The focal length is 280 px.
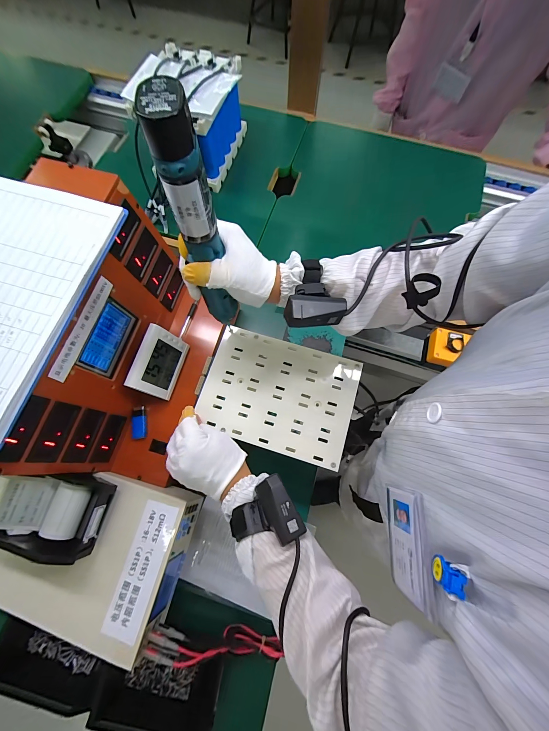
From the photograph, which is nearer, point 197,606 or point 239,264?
point 239,264

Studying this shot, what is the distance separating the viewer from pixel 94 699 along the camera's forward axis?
43.6cm

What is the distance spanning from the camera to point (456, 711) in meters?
0.168

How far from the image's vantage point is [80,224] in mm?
351

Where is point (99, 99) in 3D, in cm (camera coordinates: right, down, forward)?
(-54.2, -82.3, 87.5)

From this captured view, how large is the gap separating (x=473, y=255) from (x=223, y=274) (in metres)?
0.250

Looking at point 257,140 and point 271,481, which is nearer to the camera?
point 271,481

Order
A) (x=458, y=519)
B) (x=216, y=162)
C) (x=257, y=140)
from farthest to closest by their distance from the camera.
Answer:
(x=257, y=140) → (x=216, y=162) → (x=458, y=519)

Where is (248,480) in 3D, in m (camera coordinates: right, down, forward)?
(-0.034, 0.150, 0.368)

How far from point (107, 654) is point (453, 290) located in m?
0.641

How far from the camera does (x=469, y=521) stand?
20.1 centimetres

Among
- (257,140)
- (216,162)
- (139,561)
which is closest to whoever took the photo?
(139,561)

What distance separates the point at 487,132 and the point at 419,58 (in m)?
0.308

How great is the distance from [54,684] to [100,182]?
2.496 feet

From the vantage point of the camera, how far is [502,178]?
802mm

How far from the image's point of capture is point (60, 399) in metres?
0.373

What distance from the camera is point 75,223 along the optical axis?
1.151 feet

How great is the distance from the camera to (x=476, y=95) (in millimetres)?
792

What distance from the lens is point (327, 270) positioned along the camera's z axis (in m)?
0.340

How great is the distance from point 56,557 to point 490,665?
481 millimetres

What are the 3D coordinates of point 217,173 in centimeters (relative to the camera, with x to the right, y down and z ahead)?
(-14.2, -48.3, 71.2)

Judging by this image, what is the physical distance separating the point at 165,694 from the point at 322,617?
0.432m

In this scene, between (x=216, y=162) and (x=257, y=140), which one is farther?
(x=257, y=140)
